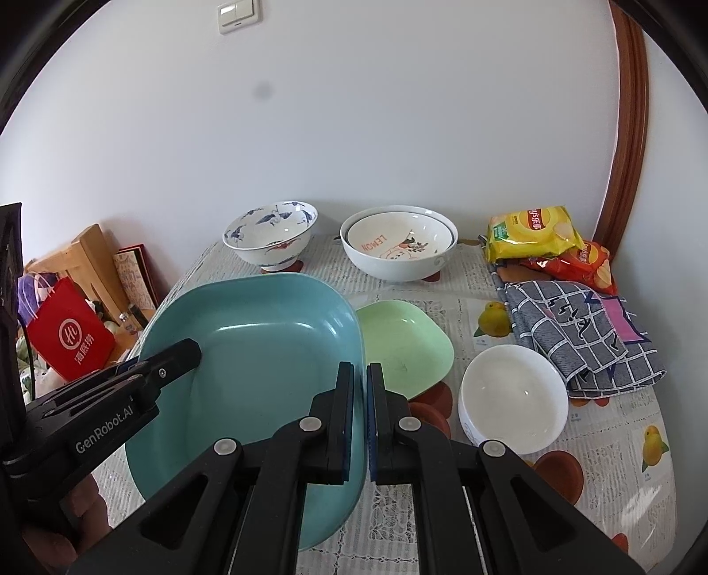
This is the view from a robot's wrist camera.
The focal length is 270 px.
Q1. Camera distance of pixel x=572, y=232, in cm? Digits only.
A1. 34.3

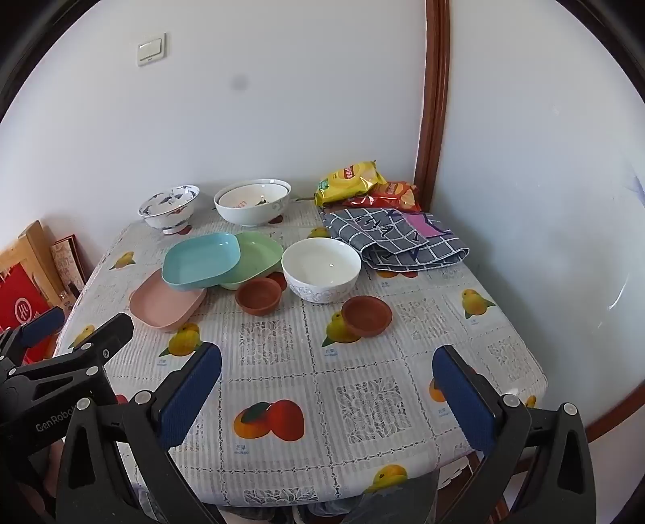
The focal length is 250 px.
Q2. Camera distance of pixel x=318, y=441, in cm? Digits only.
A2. 23.3

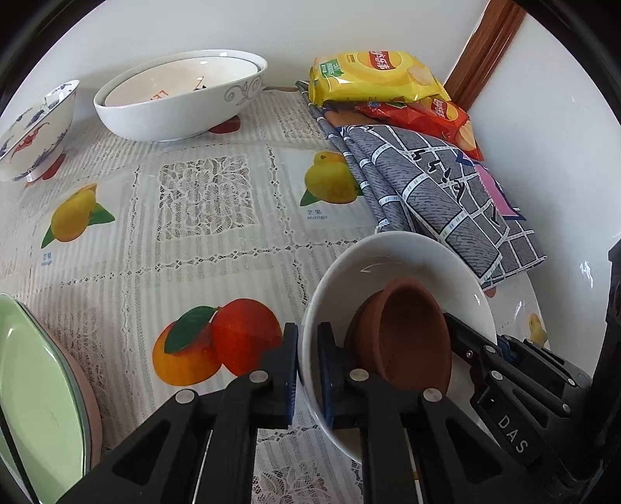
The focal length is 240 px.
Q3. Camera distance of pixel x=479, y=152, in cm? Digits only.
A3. 25.7

